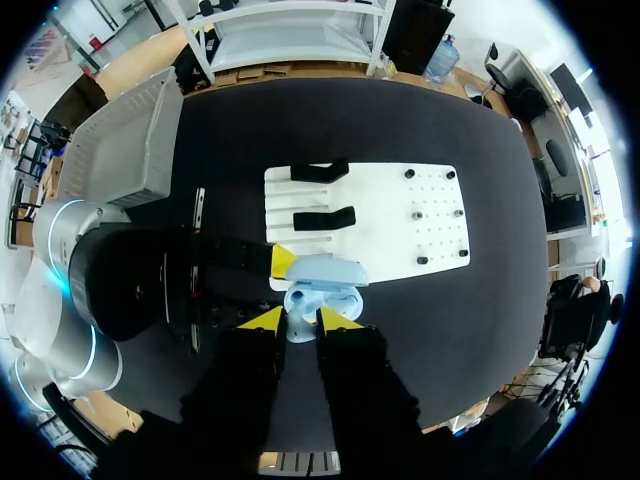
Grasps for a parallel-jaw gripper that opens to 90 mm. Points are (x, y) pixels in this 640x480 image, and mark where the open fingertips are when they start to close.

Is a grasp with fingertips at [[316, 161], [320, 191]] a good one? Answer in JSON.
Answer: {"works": true}

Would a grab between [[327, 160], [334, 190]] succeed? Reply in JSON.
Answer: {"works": true}

